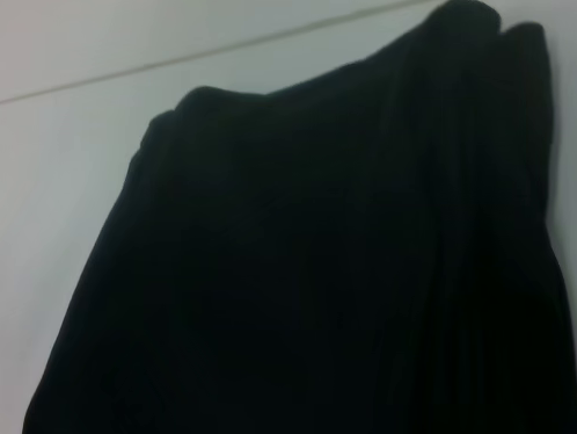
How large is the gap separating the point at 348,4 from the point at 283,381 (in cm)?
22.7

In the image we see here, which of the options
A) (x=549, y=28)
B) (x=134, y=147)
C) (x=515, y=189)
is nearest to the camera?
(x=515, y=189)

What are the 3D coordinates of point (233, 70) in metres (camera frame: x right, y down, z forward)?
(-0.035, -0.092, 0.446)

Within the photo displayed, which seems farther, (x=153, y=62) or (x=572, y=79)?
(x=153, y=62)

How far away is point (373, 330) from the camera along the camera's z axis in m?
0.278

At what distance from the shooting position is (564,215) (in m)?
0.269

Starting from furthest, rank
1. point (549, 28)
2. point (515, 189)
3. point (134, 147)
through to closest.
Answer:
point (134, 147), point (549, 28), point (515, 189)

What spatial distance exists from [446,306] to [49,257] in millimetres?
295

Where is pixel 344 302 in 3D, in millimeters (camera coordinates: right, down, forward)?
(24, 36, 294)

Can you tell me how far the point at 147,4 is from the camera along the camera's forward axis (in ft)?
1.815

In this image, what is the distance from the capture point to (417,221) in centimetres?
28.5

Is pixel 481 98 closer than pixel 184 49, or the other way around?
pixel 481 98

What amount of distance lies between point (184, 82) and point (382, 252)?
235 mm

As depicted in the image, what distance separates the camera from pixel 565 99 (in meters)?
0.294

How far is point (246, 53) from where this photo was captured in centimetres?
44.7

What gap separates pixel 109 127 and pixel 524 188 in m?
0.318

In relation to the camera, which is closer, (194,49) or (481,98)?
(481,98)

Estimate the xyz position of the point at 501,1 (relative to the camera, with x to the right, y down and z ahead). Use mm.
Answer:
(102, -103, 342)

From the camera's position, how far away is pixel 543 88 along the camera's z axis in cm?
29.5

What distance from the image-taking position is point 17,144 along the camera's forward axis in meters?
0.571

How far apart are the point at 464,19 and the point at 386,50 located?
0.177 feet

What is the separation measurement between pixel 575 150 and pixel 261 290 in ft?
0.477

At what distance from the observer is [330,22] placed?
413 millimetres
